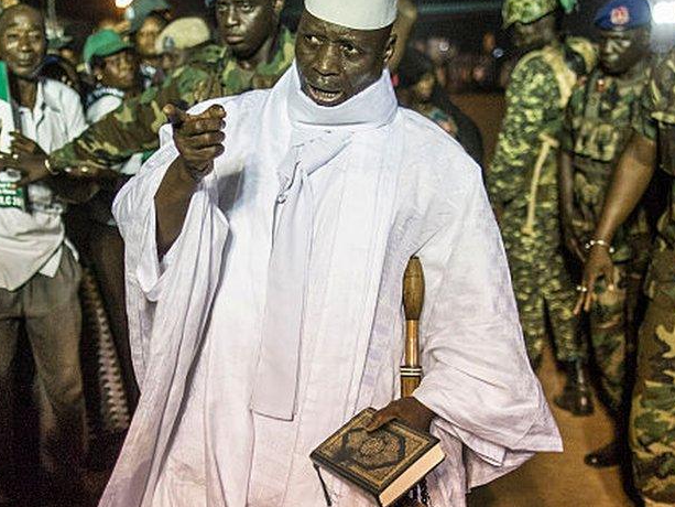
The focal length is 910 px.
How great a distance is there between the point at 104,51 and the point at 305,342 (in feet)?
12.7

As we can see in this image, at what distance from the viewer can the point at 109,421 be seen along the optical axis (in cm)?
510

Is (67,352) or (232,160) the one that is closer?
(232,160)

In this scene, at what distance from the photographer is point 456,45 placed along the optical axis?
16.2 meters

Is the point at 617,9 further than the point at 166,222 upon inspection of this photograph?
Yes

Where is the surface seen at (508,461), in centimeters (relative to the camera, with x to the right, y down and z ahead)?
(45, 55, 241)

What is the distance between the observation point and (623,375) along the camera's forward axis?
5444 millimetres

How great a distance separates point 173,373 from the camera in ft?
7.68

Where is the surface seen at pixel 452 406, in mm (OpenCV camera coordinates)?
(285, 379, 2274)

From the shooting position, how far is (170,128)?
2482 millimetres

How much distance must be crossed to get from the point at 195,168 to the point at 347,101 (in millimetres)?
483

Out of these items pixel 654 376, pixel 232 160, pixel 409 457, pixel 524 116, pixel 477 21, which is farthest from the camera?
pixel 477 21

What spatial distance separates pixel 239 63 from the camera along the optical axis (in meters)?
4.27

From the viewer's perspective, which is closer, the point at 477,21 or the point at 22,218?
the point at 22,218

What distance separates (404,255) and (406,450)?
1.79 feet

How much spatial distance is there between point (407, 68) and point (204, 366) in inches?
184

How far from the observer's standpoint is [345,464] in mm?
2033

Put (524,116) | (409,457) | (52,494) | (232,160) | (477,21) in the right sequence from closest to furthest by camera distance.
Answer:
1. (409,457)
2. (232,160)
3. (52,494)
4. (524,116)
5. (477,21)

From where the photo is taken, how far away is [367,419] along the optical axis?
2141 mm

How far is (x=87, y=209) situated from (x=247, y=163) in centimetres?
297

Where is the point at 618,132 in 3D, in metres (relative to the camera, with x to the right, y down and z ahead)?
(1.64, -0.71, 5.32)

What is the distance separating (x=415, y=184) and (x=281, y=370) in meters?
0.60

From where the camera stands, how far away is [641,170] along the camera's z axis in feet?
13.3
